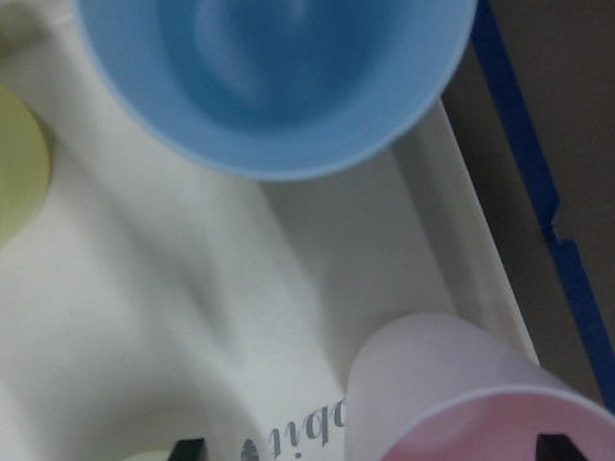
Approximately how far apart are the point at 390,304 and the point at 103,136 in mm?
114

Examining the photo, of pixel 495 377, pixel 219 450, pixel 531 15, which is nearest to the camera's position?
pixel 495 377

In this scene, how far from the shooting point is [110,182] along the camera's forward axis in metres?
0.200

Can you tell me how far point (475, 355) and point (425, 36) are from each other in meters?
0.086

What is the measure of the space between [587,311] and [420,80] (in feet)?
0.461

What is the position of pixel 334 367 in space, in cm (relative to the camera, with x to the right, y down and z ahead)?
(1.0, 5.1, 21.7)

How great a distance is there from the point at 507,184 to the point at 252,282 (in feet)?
0.319

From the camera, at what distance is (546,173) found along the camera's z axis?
0.687ft

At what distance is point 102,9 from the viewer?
11.9 cm

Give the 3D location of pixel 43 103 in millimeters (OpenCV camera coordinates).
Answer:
(-85, -41, 194)

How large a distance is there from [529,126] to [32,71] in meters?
0.167

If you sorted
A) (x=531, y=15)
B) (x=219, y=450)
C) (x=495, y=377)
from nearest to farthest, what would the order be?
1. (x=495, y=377)
2. (x=531, y=15)
3. (x=219, y=450)

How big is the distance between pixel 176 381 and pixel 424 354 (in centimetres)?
9.4

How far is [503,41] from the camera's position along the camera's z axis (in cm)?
20.0

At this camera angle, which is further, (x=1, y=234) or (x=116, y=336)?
(x=116, y=336)

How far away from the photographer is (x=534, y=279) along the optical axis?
8.53 inches

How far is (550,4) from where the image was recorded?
0.650 feet

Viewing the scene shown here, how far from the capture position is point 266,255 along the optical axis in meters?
0.207

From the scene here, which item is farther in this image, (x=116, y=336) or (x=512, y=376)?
(x=116, y=336)

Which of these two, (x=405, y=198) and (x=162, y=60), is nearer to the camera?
(x=162, y=60)

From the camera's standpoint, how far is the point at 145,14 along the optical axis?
0.470ft

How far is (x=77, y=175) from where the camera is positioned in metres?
0.199

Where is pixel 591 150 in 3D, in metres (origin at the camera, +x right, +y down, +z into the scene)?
(0.101, -0.028, 0.208)
